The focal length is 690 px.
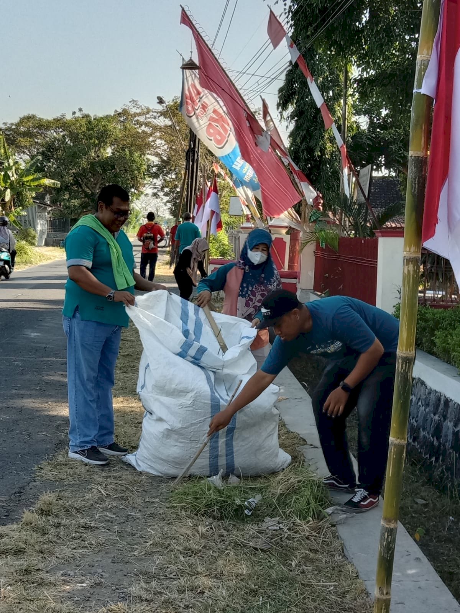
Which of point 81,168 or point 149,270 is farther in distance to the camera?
point 81,168

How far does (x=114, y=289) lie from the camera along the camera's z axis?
4.52 m

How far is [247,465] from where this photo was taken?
4.25m

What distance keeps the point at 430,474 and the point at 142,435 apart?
2.10 metres

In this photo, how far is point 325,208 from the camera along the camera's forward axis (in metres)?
17.1

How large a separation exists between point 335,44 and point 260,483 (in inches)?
415

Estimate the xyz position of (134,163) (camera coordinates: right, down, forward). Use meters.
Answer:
(-6.58, -9.82, 47.31)

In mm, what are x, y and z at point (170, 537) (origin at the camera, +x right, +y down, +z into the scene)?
(-299, 1166, 3473)

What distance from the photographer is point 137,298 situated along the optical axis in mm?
4551

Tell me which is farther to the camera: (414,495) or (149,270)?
(149,270)

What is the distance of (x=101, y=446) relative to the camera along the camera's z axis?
4734mm

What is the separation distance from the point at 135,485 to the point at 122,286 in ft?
4.20

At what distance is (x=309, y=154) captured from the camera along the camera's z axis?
24.4 meters

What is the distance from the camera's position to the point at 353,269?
9.59 m

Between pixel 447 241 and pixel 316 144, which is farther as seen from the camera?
pixel 316 144

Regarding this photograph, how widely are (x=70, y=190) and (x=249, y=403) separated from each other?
48.2m

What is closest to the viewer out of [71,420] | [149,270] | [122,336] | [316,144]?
[71,420]

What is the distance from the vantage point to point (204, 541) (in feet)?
11.3

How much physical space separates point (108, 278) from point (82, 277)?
265 millimetres

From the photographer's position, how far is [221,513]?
3.73m

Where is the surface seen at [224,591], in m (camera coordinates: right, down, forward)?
(-0.03, 1.21, 2.92)

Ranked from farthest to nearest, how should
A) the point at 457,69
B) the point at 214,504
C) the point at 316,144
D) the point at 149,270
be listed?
1. the point at 316,144
2. the point at 149,270
3. the point at 214,504
4. the point at 457,69

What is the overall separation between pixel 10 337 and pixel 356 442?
19.0 feet
